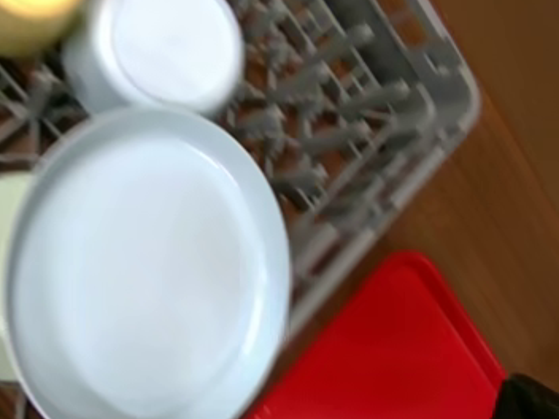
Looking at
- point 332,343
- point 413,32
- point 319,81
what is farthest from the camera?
point 332,343

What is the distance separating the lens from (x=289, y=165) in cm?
45.7

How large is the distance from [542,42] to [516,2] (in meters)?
0.047

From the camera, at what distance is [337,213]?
1.428 ft

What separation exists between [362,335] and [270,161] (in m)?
0.190

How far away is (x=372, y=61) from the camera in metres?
0.483

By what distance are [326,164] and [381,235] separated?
9.5 cm

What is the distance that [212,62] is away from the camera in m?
0.327

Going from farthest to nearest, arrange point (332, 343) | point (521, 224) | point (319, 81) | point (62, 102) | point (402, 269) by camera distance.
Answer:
point (521, 224), point (402, 269), point (332, 343), point (319, 81), point (62, 102)

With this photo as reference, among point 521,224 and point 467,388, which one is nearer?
point 467,388

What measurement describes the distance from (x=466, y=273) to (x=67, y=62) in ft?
1.468

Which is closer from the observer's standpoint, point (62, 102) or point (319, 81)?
point (62, 102)

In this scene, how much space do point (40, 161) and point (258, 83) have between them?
0.193 m

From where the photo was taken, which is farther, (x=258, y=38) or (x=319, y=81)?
(x=258, y=38)

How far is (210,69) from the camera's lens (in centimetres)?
32.6

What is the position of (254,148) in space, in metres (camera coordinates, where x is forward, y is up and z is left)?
(0.439, 0.052, 0.022)

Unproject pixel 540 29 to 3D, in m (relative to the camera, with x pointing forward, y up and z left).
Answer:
(0.519, 0.174, -0.250)

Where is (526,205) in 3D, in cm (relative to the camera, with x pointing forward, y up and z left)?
(62.1, 0.4, -28.5)

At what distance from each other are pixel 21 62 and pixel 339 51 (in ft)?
0.792

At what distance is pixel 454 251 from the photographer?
1.843ft

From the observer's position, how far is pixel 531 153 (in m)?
0.625

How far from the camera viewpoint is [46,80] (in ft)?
0.927

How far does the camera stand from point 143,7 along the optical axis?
308mm
